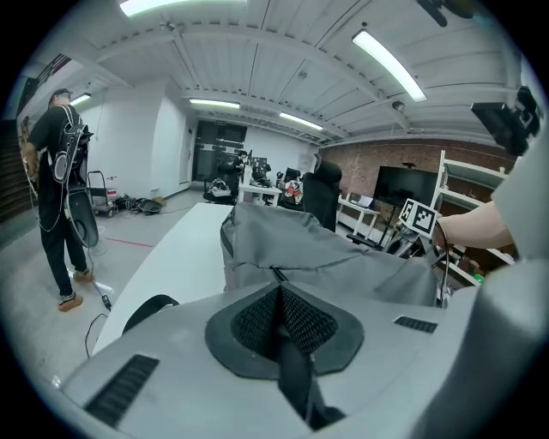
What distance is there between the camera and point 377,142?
8.499 ft

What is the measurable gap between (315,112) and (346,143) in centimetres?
143.4

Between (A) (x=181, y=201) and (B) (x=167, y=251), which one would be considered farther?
(A) (x=181, y=201)

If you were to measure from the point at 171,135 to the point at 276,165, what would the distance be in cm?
350.4

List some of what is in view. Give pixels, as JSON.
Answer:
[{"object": "dark strap", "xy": [295, 376]}]

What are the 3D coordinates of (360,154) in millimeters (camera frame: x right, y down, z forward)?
(2360, -1841, 3116)

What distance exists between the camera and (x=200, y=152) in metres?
4.146

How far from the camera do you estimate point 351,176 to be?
3457 millimetres

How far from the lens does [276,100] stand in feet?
8.499

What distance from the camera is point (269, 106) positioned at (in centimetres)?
270.8

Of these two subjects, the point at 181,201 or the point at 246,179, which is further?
the point at 181,201

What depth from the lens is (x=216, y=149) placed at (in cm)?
427.2

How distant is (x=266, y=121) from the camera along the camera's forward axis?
3849mm

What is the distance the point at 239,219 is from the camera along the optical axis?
0.859 feet

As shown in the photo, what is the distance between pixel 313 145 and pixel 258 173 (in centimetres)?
411.1

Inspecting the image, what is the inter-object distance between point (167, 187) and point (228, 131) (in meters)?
3.007

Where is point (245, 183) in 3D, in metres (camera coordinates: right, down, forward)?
(-0.448, -0.493, 1.751)

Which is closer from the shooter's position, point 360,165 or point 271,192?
point 271,192
